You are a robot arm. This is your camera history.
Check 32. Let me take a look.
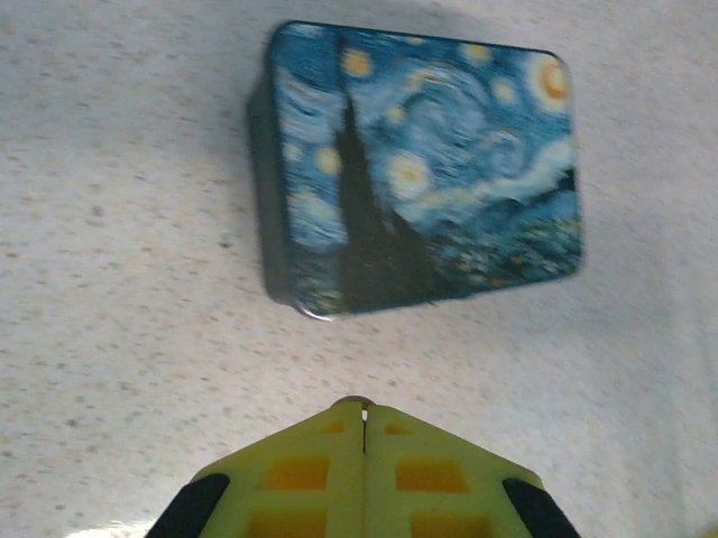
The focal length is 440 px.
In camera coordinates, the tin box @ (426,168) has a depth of 8.2 in.
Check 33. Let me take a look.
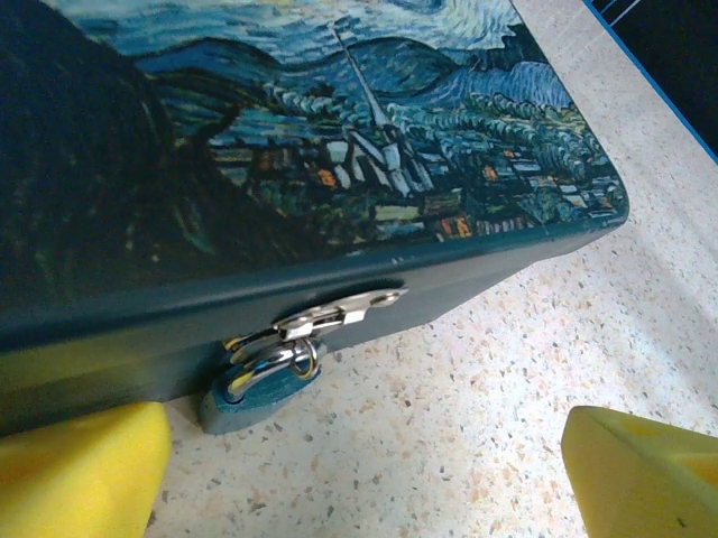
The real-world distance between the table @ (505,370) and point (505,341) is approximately 0.5 in.
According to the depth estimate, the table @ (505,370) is 6.5 in from the camera.
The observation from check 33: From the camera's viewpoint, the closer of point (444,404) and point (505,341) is point (444,404).
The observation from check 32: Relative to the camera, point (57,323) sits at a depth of 8.3 in.
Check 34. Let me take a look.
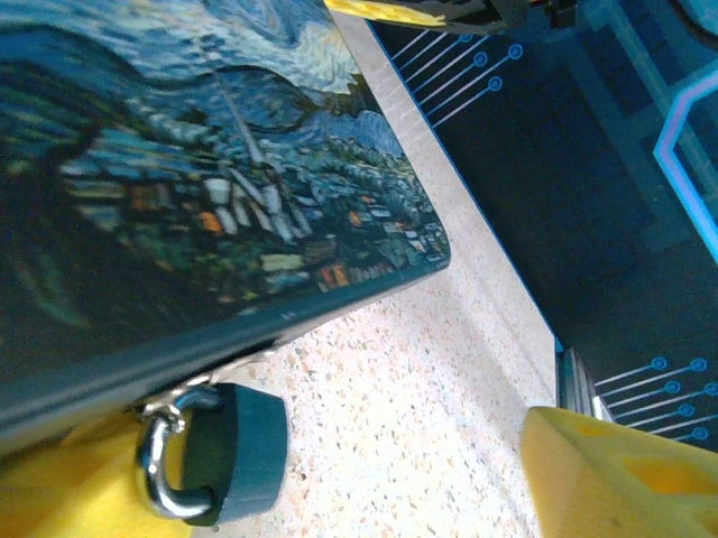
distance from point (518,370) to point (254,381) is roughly 11.5 in
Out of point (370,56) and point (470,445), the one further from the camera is point (370,56).
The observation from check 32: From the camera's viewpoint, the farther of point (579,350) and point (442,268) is point (579,350).
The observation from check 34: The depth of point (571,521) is 2.9 in.
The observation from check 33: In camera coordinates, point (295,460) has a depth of 4.5 in.
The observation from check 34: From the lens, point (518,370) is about 14.7 in away.
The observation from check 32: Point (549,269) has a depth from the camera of 9.4 in.
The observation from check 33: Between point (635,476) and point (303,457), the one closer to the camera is point (635,476).
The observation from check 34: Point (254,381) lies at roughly 5.6 in from the camera.
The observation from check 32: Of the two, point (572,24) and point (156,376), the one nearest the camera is point (156,376).
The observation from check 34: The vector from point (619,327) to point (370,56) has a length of 18.6 in.
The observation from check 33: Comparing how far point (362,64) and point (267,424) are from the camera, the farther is point (267,424).
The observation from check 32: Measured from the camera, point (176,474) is 9.1 in away.
